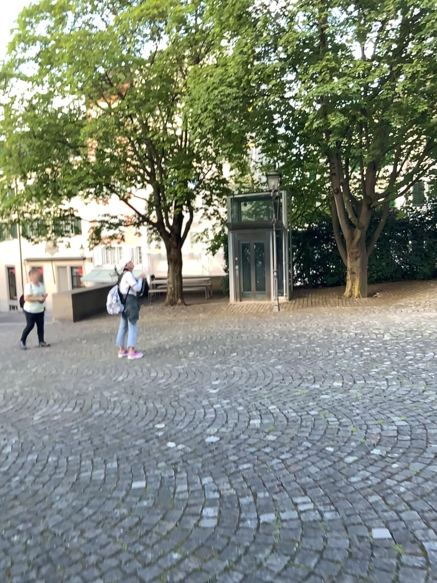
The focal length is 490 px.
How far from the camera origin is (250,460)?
3.17 metres

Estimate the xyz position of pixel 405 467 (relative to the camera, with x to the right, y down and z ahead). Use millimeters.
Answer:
(1093, 1059, 2840)

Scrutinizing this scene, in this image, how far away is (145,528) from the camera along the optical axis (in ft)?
8.15

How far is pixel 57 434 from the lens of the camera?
13.5 ft

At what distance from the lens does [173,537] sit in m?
2.37

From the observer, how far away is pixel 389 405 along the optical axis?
394 cm

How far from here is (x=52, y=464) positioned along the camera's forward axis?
3.49 m

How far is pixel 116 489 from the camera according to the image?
2959mm

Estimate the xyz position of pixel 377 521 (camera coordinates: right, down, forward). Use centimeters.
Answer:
(77, 113, 233)

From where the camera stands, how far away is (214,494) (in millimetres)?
2762

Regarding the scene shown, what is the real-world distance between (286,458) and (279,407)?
3.48ft

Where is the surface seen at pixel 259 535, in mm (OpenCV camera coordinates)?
(199, 1189, 2318)

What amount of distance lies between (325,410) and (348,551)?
6.22ft

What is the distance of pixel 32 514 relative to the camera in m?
2.76
